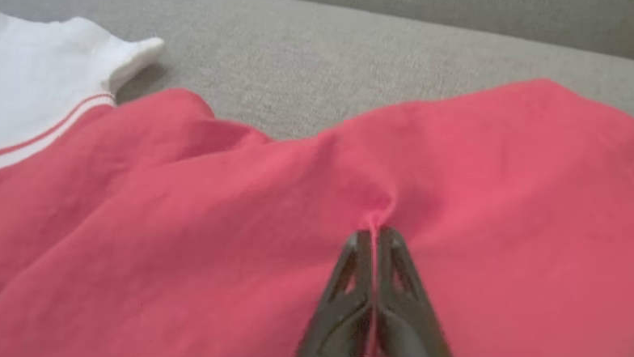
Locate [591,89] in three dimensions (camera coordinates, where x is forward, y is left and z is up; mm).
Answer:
(159, -117, 39)

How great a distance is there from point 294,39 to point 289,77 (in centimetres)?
3.0

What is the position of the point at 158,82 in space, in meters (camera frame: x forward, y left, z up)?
(0.195, 0.071, 0.043)

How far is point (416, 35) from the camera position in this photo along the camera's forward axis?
195 mm

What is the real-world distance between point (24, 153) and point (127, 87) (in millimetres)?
52

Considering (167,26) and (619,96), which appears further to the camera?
(167,26)

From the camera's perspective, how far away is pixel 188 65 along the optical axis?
0.199 m

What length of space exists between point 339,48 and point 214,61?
0.190 ft

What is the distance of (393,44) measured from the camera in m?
0.191

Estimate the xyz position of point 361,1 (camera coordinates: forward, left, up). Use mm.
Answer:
(357, -40, 154)

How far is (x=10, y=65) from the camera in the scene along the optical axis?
0.684ft

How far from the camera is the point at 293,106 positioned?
0.171 metres

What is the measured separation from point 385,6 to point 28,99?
270 mm

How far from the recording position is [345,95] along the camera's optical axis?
0.561 feet

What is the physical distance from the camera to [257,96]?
0.178 metres

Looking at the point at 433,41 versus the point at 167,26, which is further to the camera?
the point at 167,26

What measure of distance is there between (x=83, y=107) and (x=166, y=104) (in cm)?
5.0

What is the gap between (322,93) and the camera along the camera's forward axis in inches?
6.83

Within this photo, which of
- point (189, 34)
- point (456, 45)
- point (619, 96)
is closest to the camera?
point (619, 96)

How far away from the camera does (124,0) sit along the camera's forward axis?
0.818 ft

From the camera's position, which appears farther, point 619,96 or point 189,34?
point 189,34

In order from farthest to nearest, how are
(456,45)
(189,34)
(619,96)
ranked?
(189,34) → (456,45) → (619,96)

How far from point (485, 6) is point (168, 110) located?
0.278 metres
